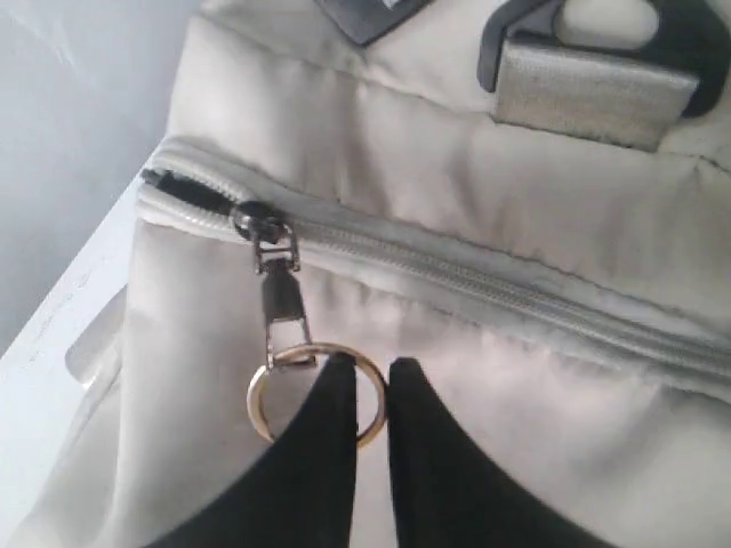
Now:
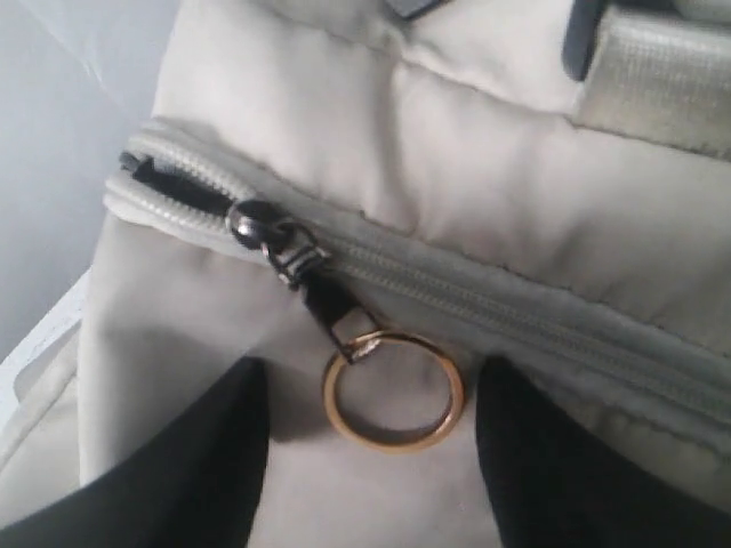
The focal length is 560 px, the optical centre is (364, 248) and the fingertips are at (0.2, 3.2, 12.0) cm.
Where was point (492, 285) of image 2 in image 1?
[449, 252]
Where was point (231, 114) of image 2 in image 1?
[229, 129]
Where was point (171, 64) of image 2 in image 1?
[178, 91]
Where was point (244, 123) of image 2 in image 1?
[240, 136]
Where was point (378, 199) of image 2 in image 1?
[350, 189]
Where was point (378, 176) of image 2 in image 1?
[349, 171]
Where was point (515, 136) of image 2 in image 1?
[452, 132]
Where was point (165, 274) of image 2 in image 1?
[182, 264]
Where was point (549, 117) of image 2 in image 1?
[477, 116]
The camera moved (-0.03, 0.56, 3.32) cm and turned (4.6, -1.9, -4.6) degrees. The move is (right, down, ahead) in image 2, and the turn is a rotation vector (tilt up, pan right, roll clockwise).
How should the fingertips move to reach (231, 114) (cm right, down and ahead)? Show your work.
In image 1: (229, 129)
Lens distortion: small
Corrected for the turn = (229, 129) rotated by (-4.6, 1.9, 4.6) degrees = (258, 167)
Disparity in y = 167 - 114 = 53 px
Pixels from centre = 167 - 248 = -81 px
Depth = (focal length × move down - pixels from centre × move ahead) / disparity = (560 × 0.56 - (-81) × 3.32) / 53 = (313.6 - (-268.92)) / 53 = 582.52 / 53 = 11.0 cm
Right of the camera = (x - centre x) × depth / focal length = (231 - 364) × 11.0 / 560 = -2.6 cm
Down from the camera = (y - centre y) × depth / focal length = (114 - 248) × 11.0 / 560 = -2.6 cm
Offset = (right, down, depth) - fingertips = (-2.6, -2.6, 11.0) - (0.2, 3.2, 12.0) = (-2.8, -5.8, -1.0) cm
Would closing now pinch that exact spot? no
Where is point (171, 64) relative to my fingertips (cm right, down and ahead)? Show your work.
In image 1: (178, 91)
Lens distortion: small
Corrected for the turn = (178, 91) rotated by (-4.6, 1.9, 4.6) degrees = (213, 127)
Disparity in y = 127 - 64 = 63 px
Pixels from centre = 127 - 248 = -121 px
Depth = (focal length × move down - pixels from centre × move ahead) / disparity = (560 × 0.56 - (-121) × 3.32) / 63 = (313.6 - (-401.72)) / 63 = 715.32 / 63 = 11.4 cm
Right of the camera = (x - centre x) × depth / focal length = (171 - 364) × 11.4 / 560 = -3.9 cm
Down from the camera = (y - centre y) × depth / focal length = (64 - 248) × 11.4 / 560 = -3.7 cm
Offset = (right, down, depth) - fingertips = (-3.9, -3.7, 11.4) - (0.2, 3.2, 12.0) = (-4.1, -6.9, -0.6) cm
Would closing now pinch that exact spot? no
